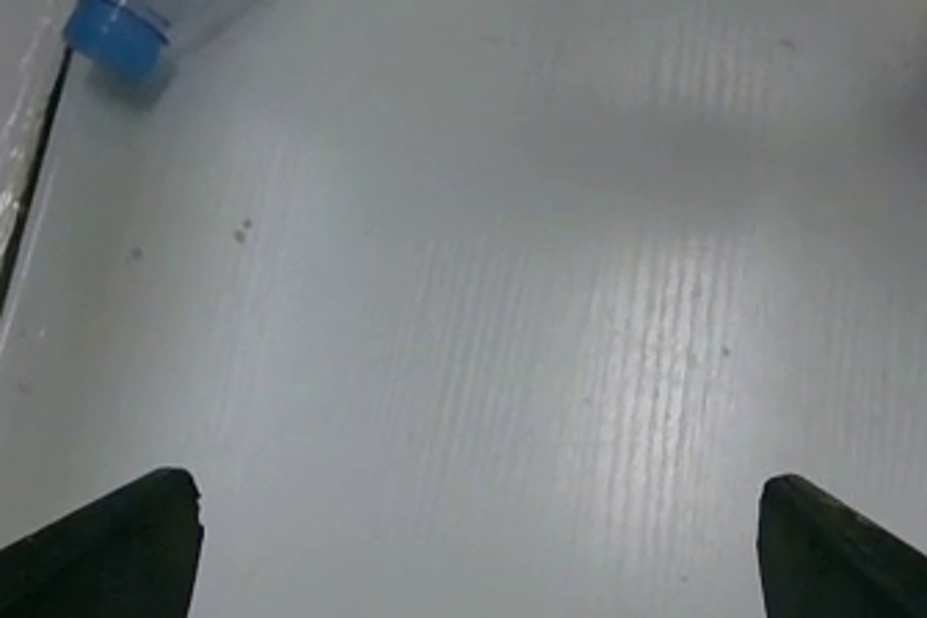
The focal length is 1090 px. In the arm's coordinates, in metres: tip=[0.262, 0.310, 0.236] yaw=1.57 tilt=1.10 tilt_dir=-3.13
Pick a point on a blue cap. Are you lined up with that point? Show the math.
Blue cap: pixel (108, 28)
Going straight down, the gripper lands at: (522, 566)
Offset right in the image ~ -0.145 m
Offset up in the image ~ 0.184 m
Image right, in the arm's axes = (cos(yaw), sin(yaw)) = (cos(1.57), sin(1.57)) = (0.001, 1.000)
Image up, in the arm's axes = (-sin(yaw), cos(yaw)) = (-1.000, 0.001)
Move = offset right * image right + offset up * image up = -0.145 * (0.001, 1.000) + 0.184 * (-1.000, 0.001) = (-0.184, -0.145) m
New position = tip + move = (0.262, 0.310) + (-0.184, -0.145) = (0.078, 0.165) m
Length of the move = sqrt((-0.184)**2 + (-0.145)**2) = 0.234 m
Lined up (within 0.02 m)? 0.234 >= 0.02, so no
